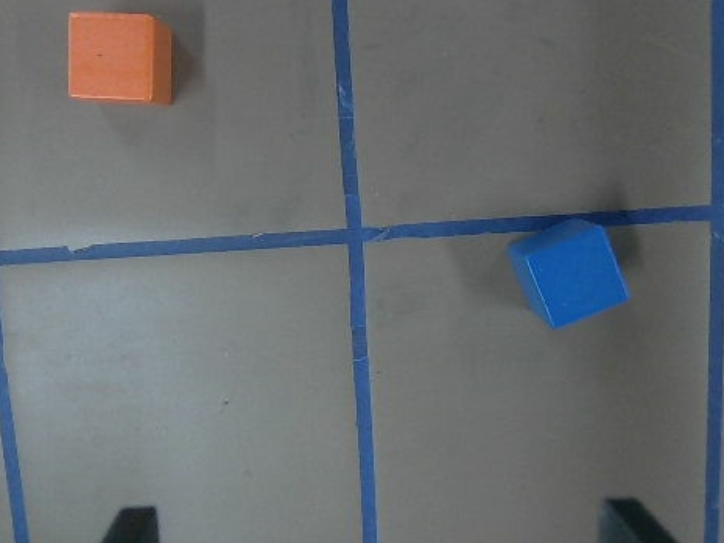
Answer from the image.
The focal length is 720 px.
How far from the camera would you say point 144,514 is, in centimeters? 13.8 centimeters
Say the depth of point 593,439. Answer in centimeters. 50.6 centimeters
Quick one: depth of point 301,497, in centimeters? 50.4 centimeters
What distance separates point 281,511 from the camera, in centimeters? 50.5 centimeters
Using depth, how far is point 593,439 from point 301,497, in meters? 0.204 meters
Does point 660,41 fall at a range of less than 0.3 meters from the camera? nope
